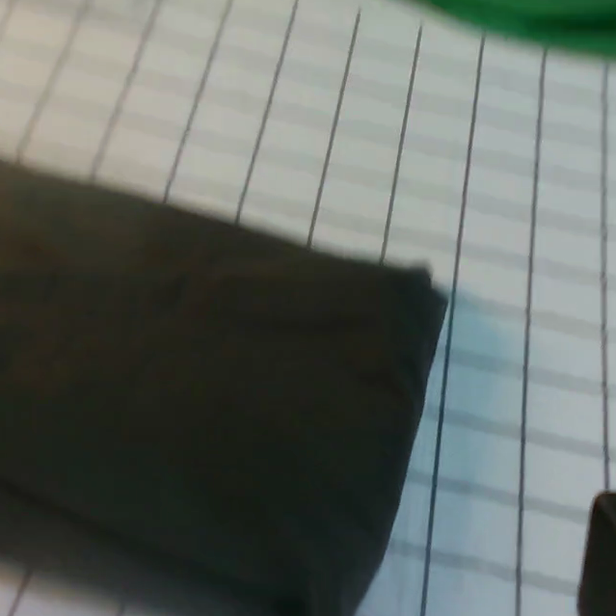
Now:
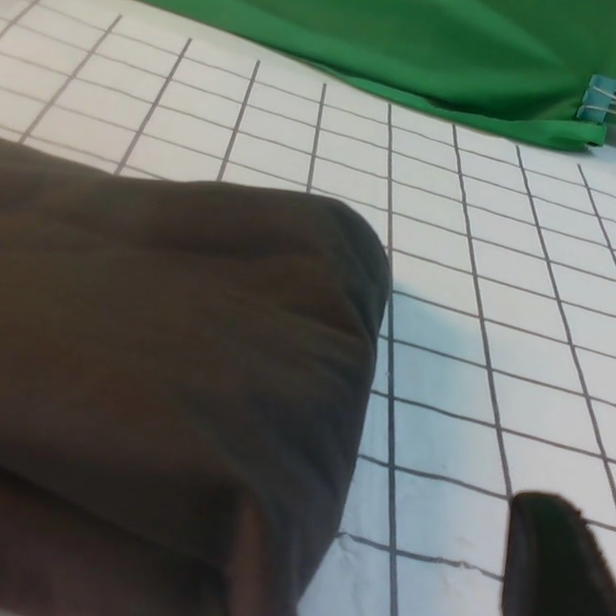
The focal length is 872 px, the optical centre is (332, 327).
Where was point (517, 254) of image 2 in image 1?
[576, 222]
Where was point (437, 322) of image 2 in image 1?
[487, 326]
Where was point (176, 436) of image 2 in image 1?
[276, 516]
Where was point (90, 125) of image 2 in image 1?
[216, 147]
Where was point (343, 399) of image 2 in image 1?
[390, 454]
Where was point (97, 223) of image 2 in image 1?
[224, 306]
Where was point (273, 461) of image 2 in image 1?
[335, 525]
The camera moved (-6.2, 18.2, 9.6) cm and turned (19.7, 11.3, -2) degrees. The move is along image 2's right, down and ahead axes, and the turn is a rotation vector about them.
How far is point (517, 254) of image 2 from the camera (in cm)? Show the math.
Same point in image 1: (576, 222)
Lens distortion: small
Corrected for the turn = (576, 222) rotated by (-19.7, -11.3, 2) degrees = (398, 531)
Shift in y = 531 - 254 = 277 px
Pixels from centre = 531 - 327 = 204 px
Depth = (focal length × move down - pixels from centre × move ahead) / shift = (872 × 18.2 - 204 × 9.6) / 277 = (15870.4 - 1958.4) / 277 = 13912 / 277 = 50.2 cm
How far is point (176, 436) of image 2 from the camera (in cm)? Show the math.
Same point in image 1: (276, 516)
Lens distortion: small
Corrected for the turn = (276, 516) rotated by (-19.7, -11.3, 2) degrees = (60, 880)
Shift in y = 880 - 436 = 444 px
Pixels from centre = 880 - 327 = 553 px
Depth = (focal length × move down - pixels from centre × move ahead) / shift = (872 × 18.2 - 553 × 9.6) / 444 = (15870.4 - 5308.8) / 444 = 10561.6 / 444 = 23.8 cm
